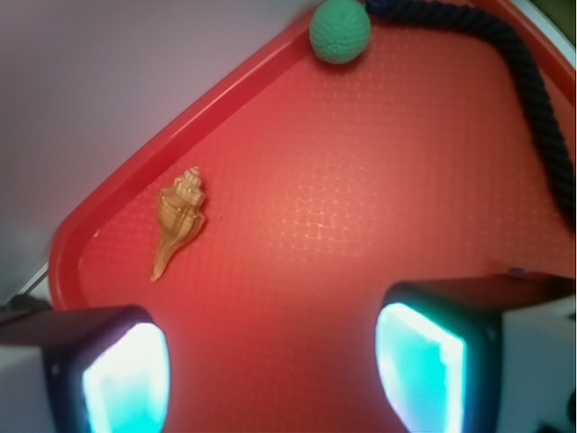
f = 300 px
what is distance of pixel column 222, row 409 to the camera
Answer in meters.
About 0.199 m.
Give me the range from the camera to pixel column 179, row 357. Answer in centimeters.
20.9 cm.
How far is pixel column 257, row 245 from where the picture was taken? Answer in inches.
Close to 8.2 in.
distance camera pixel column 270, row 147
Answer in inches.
Somewhere near 8.5 in.
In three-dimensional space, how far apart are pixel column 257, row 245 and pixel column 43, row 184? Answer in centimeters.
15.5 cm
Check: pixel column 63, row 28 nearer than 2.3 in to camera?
No.
